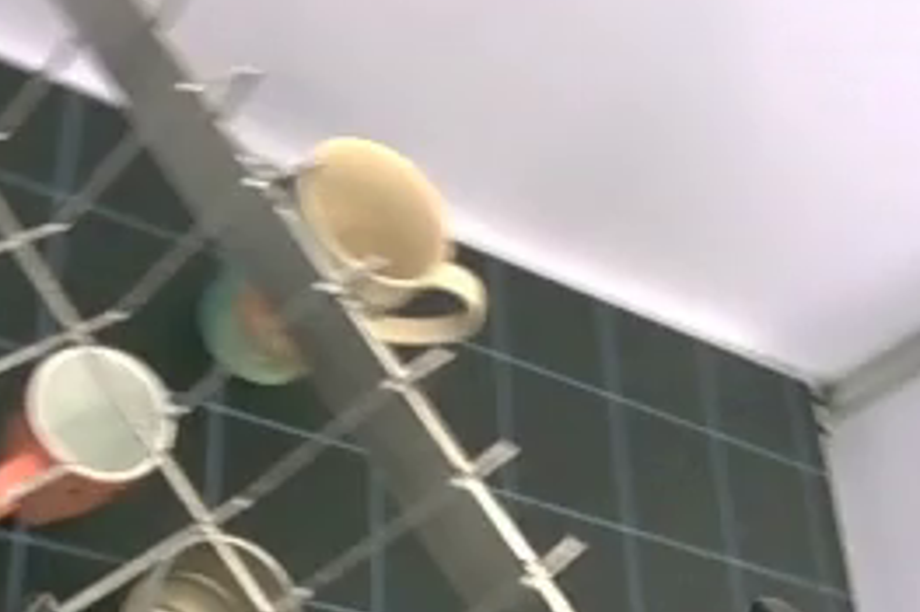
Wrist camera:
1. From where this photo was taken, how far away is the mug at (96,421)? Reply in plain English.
The depth of the mug at (96,421) is 64.0 cm.
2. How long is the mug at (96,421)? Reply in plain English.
At its longest, the mug at (96,421) measures roughly 9.2 cm.
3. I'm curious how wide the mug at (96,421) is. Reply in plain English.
The true width of the mug at (96,421) is 6.3 cm.
